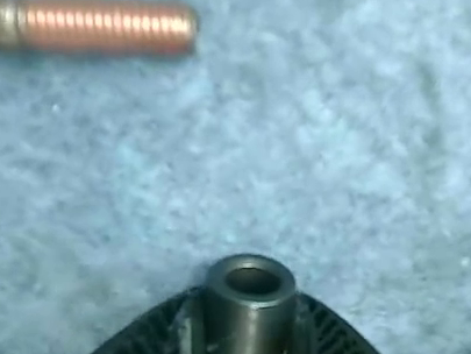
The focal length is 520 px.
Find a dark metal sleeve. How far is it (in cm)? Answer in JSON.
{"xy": [243, 331], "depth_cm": 10.3}
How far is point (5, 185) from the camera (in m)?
0.10
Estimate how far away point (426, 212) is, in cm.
10.3
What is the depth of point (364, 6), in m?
0.09
